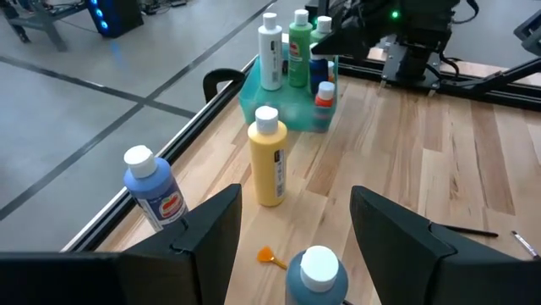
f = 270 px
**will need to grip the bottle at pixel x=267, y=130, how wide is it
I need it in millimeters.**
43 millimeters

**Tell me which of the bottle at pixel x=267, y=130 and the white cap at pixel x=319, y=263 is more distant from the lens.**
The bottle

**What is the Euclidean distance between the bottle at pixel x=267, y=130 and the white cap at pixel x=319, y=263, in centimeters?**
17.0 centimeters

